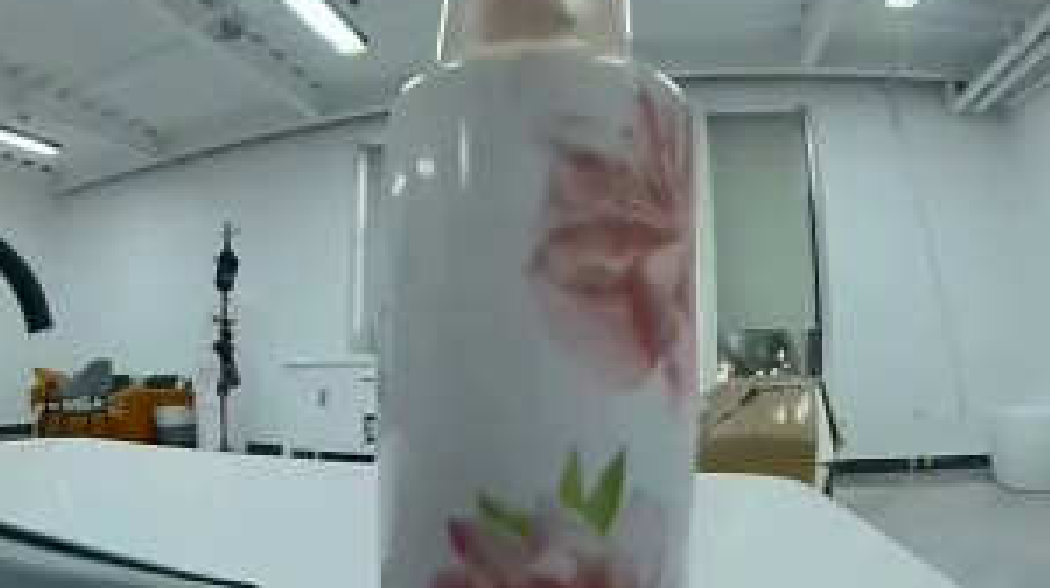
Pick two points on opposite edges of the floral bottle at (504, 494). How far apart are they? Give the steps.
Real size ≈ 4.2 cm
Edge pixels: (378, 491), (689, 499)
Size in pixels = √((689 − 378)² + (499 − 491)²) = 311 px
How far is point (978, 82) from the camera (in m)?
2.639
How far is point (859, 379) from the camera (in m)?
3.216
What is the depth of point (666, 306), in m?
0.066
